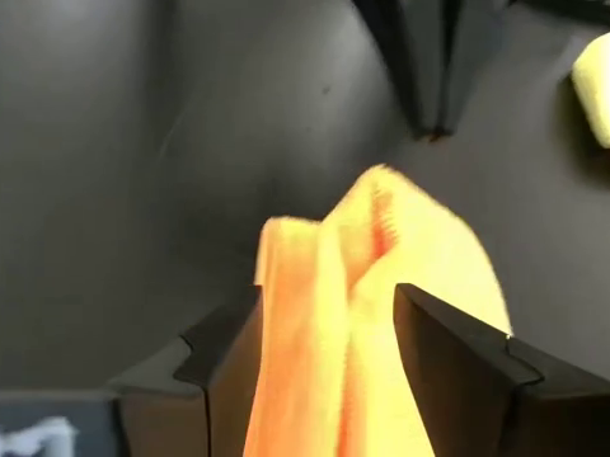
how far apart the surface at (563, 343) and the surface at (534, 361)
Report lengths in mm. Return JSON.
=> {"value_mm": 166}
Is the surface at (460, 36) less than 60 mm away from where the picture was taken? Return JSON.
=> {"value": false}
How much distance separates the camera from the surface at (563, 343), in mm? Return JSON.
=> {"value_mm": 203}
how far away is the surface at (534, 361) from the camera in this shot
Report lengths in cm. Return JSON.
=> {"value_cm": 6.6}
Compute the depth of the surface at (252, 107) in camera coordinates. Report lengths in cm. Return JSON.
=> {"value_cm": 24.2}
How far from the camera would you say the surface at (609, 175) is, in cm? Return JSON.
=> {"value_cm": 29.0}
